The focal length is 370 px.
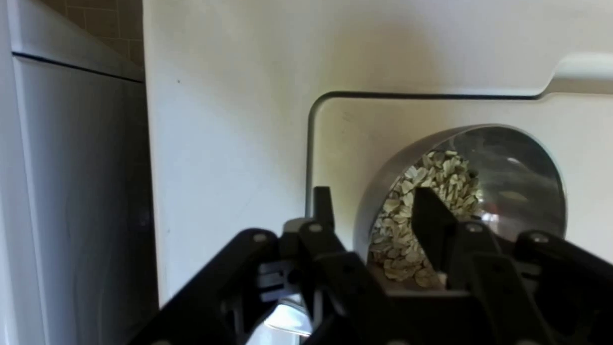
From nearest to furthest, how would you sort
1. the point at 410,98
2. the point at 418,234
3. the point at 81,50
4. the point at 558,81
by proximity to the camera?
the point at 418,234
the point at 410,98
the point at 558,81
the point at 81,50

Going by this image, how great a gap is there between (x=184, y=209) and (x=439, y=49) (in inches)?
6.92

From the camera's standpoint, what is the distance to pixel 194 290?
3.70 inches

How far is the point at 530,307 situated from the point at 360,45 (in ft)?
0.532

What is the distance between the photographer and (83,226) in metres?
0.267

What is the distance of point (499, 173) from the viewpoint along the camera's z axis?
212mm

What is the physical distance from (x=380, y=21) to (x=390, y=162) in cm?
8.1

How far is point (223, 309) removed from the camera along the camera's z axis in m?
0.089

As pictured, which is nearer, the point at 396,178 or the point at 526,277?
the point at 526,277

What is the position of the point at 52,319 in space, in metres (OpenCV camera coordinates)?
(-0.145, 0.084, 0.211)

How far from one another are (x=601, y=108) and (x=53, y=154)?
0.389 meters

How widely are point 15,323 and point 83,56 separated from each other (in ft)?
0.692

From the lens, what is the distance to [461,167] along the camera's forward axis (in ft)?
0.710

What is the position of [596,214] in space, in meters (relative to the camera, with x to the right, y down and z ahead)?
(0.240, 0.035, 0.306)

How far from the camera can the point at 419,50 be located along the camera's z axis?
0.221m

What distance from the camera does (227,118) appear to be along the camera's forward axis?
18.8 cm

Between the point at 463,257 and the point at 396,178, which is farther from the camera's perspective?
the point at 396,178

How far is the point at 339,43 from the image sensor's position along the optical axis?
0.664ft

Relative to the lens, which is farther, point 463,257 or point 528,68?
point 528,68

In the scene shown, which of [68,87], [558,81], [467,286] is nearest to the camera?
[467,286]

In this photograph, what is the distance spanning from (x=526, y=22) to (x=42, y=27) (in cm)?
30.1

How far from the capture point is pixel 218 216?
0.195 m

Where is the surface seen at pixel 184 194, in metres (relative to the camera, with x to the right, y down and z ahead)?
(-0.061, 0.011, 0.186)
